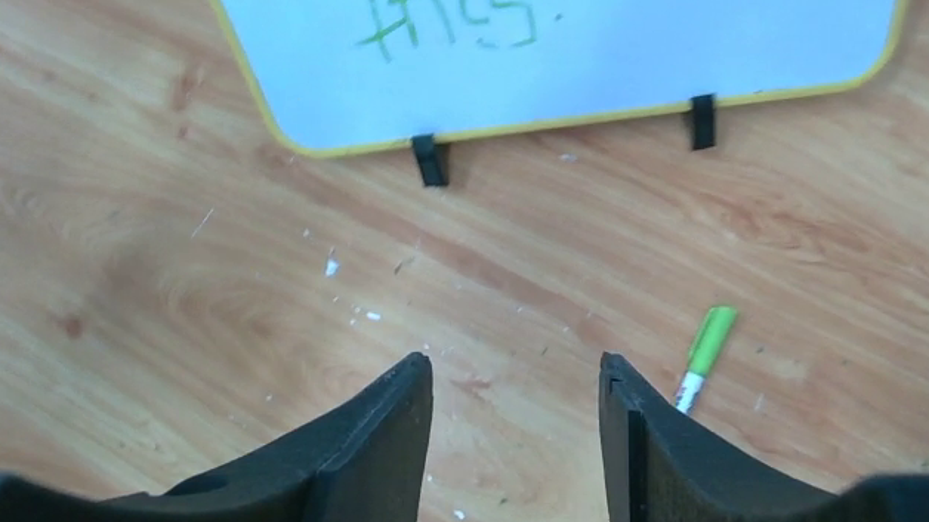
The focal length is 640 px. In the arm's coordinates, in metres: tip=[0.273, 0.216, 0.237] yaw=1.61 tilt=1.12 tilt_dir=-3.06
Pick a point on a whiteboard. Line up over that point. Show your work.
Whiteboard: at (688, 24)
Spot straight below the gripper: (564, 418)
Offset right in the picture: about 0.070 m
Offset up in the picture: about 0.194 m
Picture right, in the arm's axes = (cos(yaw), sin(yaw)) = (cos(1.61), sin(1.61)) = (-0.039, 0.999)
Picture up, in the arm's axes = (-sin(yaw), cos(yaw)) = (-0.999, -0.039)
Move = offset right * picture right + offset up * picture up = 0.070 * (-0.039, 0.999) + 0.194 * (-0.999, -0.039) = (-0.197, 0.062) m
Target = tip + move = (0.273, 0.216) + (-0.197, 0.062) = (0.076, 0.278) m
Length of the move = sqrt((-0.197)^2 + 0.062^2) = 0.207 m
Lined up before moving (within 0.02 m)? 0.207 >= 0.02, so no
